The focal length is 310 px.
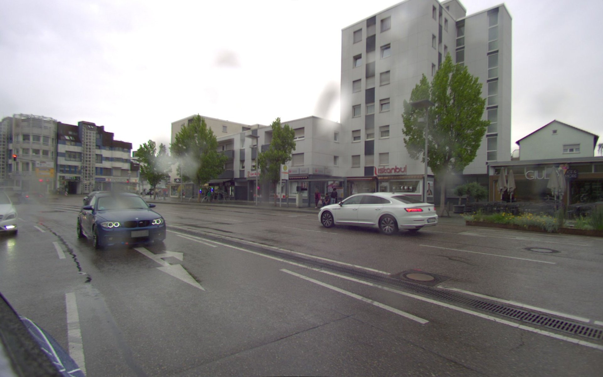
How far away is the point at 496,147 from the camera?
3161cm

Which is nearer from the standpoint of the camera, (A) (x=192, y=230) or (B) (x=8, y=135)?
(A) (x=192, y=230)

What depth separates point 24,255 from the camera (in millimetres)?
7260

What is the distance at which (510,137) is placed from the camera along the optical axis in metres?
33.4

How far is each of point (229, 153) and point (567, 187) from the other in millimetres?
36071

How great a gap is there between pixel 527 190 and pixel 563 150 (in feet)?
82.0

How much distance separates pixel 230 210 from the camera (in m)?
24.3

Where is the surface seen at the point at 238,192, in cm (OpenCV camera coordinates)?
(-810, 64, 4373)

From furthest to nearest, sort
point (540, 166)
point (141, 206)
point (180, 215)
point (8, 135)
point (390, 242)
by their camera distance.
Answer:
point (8, 135)
point (540, 166)
point (180, 215)
point (141, 206)
point (390, 242)

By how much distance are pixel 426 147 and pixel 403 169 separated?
41.0ft

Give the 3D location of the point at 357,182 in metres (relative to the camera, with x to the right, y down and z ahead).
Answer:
(6.74, -0.53, 34.80)

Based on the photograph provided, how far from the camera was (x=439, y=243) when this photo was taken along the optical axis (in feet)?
30.8

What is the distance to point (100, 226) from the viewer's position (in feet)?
27.2

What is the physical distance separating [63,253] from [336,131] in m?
31.1

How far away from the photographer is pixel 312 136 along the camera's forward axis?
33.1 meters

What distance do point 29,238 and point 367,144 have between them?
1160 inches

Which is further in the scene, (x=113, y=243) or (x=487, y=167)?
(x=487, y=167)

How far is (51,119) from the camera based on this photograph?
243ft

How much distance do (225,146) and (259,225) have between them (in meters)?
35.1

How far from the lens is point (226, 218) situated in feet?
59.0

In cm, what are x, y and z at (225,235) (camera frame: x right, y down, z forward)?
(-241, 159, 1058)

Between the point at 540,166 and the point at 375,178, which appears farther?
the point at 375,178

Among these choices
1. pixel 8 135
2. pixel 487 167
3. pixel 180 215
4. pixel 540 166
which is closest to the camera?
pixel 180 215
